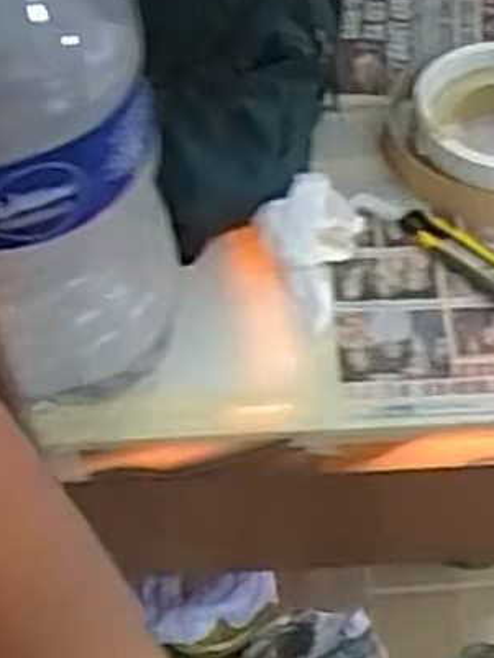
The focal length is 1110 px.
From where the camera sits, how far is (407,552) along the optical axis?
998 mm

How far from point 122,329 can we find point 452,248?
0.282 meters

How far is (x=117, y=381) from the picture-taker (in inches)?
32.85

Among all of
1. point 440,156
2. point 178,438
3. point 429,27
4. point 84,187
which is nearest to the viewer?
point 84,187

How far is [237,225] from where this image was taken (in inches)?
35.46

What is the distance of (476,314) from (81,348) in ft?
1.017

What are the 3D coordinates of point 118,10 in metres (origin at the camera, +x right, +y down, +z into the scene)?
(-0.075, -0.186, 0.635)

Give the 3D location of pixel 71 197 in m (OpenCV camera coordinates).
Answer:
(-0.102, -0.077, 0.645)

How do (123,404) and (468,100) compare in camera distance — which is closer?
(123,404)

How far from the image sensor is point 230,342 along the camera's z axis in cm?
85.4

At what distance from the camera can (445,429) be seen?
2.690 feet

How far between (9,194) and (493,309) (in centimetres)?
41.2

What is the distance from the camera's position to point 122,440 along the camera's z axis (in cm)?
81.7

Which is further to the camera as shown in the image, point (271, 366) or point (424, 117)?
point (424, 117)

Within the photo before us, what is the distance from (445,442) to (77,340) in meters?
0.282

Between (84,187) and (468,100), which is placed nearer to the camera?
(84,187)

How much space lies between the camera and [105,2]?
63.4 centimetres

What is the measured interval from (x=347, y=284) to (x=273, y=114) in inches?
5.90

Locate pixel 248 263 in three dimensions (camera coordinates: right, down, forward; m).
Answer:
(0.002, -0.054, 0.897)

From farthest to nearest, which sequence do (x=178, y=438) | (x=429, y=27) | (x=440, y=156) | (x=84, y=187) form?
(x=429, y=27) → (x=440, y=156) → (x=178, y=438) → (x=84, y=187)

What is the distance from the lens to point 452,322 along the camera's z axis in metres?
0.866

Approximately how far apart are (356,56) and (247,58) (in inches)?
11.15

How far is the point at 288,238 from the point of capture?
0.885 m
